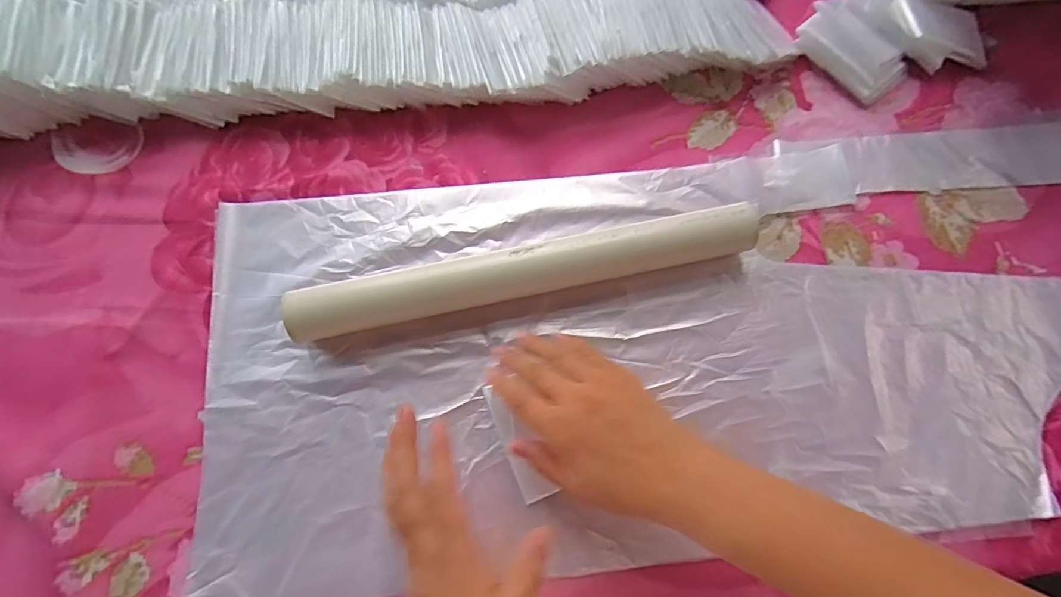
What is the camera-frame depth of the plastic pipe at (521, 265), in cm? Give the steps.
Opposite edges: (281, 319), (759, 226)
Actual size parallel to the image plane ≈ 37.1 cm
Size in pixels = sqrt((759 - 281)^2 + (319 - 226)^2) = 487 px
Focal length ≈ 480 px
Depth = focal length * actual size / size in pixels = 480 * 37.1 / 487 = 36.6 cm
